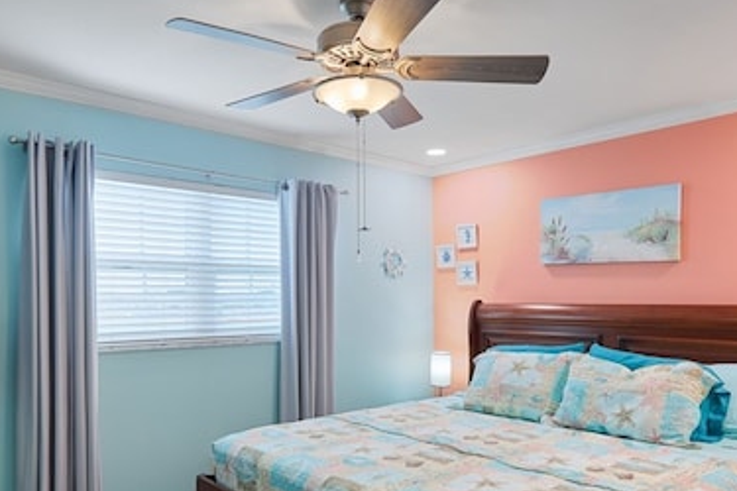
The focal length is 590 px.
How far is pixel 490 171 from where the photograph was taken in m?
4.69

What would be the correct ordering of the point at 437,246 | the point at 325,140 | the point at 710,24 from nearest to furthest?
the point at 710,24, the point at 325,140, the point at 437,246

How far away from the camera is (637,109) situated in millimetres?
3573

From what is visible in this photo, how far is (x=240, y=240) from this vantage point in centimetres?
385

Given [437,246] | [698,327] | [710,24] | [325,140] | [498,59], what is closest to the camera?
[498,59]

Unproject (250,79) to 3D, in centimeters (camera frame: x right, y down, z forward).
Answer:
(-60, -83, 304)

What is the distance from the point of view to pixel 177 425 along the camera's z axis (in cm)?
341

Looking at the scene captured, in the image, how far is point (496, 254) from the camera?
4.58 metres

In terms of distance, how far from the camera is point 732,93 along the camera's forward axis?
10.8ft

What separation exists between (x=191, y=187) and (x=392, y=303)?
1866mm

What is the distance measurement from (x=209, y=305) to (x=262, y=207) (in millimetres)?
765

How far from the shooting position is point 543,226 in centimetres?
424

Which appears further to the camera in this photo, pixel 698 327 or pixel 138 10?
pixel 698 327

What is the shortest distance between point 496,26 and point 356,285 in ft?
7.84

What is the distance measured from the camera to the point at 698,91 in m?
3.27

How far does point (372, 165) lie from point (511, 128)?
3.82 ft

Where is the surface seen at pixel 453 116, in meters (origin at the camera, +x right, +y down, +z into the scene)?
(0.51, -0.77, 3.69)

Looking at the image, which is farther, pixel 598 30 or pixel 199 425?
pixel 199 425

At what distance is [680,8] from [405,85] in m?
1.31

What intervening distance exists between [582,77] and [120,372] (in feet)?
9.61

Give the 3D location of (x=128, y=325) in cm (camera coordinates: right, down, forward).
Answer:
(-138, 46, 330)

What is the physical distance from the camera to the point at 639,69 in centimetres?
297
